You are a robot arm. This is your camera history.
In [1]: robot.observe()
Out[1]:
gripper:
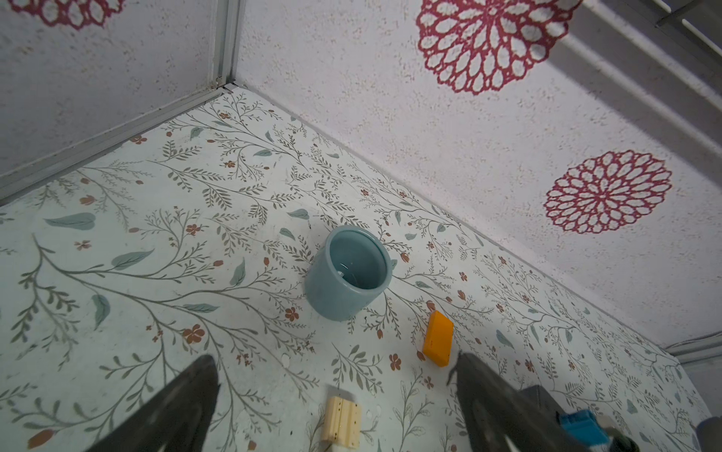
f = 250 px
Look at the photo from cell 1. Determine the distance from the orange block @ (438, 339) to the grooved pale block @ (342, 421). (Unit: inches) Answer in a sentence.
The Euclidean distance from the orange block @ (438, 339) to the grooved pale block @ (342, 421) measures 6.0 inches.
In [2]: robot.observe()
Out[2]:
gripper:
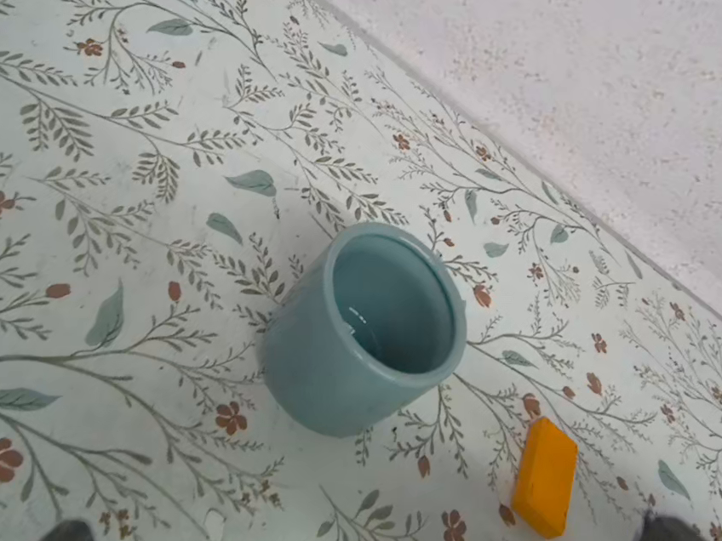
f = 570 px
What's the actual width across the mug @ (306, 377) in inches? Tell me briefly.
The estimated width of the mug @ (306, 377) is 2.8 inches.
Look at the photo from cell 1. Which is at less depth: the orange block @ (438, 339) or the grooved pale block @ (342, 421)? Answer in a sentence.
Depth-wise, of the orange block @ (438, 339) and the grooved pale block @ (342, 421), the nearer is the grooved pale block.
